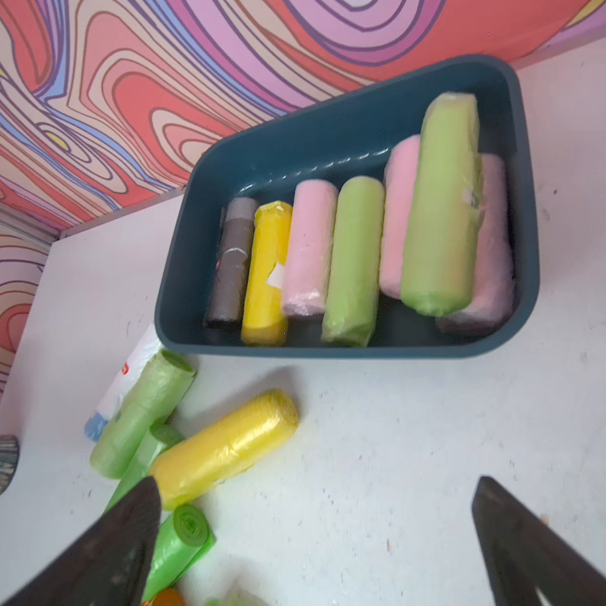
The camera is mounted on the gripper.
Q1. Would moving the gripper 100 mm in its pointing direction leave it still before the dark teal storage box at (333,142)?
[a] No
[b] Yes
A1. b

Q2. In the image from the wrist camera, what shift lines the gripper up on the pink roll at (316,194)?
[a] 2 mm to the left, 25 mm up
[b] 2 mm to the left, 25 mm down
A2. a

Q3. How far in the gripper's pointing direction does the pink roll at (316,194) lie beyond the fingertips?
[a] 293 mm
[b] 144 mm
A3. a

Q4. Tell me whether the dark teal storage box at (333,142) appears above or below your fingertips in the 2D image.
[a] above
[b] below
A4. a

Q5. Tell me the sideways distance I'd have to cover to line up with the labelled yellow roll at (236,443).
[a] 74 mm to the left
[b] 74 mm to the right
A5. a

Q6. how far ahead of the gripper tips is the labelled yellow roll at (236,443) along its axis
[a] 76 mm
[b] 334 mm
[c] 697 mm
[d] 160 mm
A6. d

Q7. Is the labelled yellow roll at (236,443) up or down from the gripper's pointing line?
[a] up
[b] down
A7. b

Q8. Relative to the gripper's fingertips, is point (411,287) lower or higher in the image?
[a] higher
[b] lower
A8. a

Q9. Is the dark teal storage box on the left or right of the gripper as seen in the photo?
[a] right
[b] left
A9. a

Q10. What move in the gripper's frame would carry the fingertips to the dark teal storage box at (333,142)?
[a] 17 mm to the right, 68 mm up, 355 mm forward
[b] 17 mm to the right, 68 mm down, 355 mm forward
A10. a

